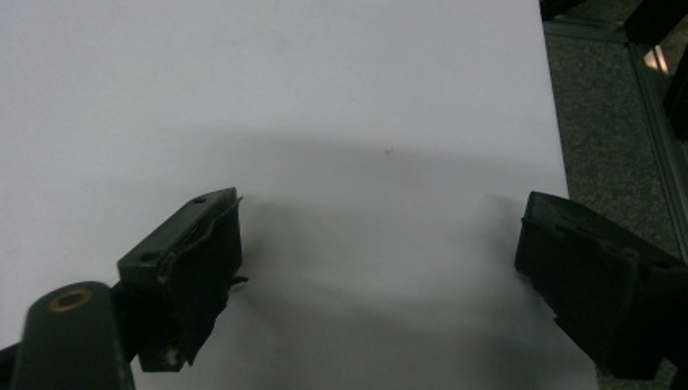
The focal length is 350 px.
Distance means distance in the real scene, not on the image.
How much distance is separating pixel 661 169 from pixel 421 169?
3.295ft

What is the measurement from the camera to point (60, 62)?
0.138 metres

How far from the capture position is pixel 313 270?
104 millimetres

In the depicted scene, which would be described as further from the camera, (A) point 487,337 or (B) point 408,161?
(B) point 408,161

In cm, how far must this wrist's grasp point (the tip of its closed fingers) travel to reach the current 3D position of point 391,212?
0.7

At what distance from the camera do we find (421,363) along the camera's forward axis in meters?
0.097

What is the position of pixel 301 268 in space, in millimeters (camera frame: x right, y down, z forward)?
(-13, 22, 105)

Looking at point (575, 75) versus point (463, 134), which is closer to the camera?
point (463, 134)

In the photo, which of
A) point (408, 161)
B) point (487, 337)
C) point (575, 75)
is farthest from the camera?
point (575, 75)

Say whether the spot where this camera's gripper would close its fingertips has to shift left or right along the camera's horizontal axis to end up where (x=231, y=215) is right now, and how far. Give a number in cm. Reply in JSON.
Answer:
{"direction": "left", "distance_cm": 3.6}

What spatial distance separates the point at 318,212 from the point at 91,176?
3.09 inches

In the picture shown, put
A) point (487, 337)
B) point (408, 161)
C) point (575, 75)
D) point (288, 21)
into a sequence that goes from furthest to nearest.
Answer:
point (575, 75)
point (288, 21)
point (408, 161)
point (487, 337)

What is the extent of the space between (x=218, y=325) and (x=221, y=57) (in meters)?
0.101

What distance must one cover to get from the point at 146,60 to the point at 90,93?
2.4 centimetres

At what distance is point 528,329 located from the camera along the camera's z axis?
0.101m

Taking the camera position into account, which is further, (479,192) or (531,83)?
(531,83)

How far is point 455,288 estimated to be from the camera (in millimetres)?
102

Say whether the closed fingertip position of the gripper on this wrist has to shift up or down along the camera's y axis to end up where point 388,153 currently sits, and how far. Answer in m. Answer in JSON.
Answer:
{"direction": "up", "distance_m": 0.021}

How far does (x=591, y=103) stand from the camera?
901 mm

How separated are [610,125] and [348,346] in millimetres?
1044

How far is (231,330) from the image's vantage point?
0.099 meters

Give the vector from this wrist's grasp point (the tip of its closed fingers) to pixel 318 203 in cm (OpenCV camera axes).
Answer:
(-1.7, -0.4, 0.1)

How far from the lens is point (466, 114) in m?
0.129

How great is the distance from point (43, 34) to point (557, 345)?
0.717 ft

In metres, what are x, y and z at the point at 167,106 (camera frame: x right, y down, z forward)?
(-0.065, -0.032, 0.130)

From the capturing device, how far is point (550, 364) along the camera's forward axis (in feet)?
0.321

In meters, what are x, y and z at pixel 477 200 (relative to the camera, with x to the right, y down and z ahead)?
(0.044, 0.002, 0.114)
